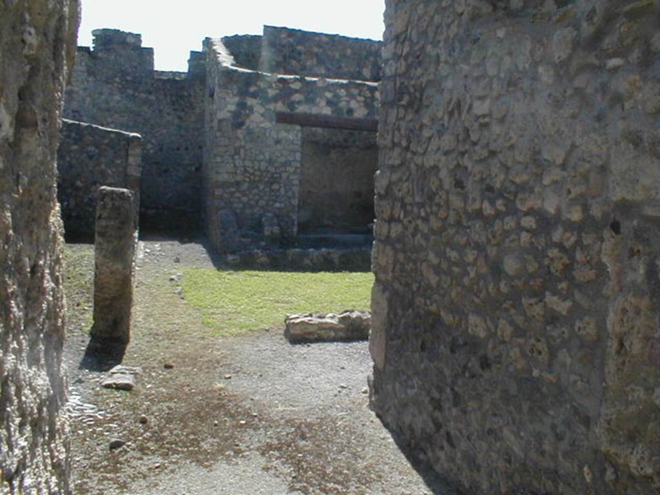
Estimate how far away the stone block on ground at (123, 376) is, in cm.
524.2
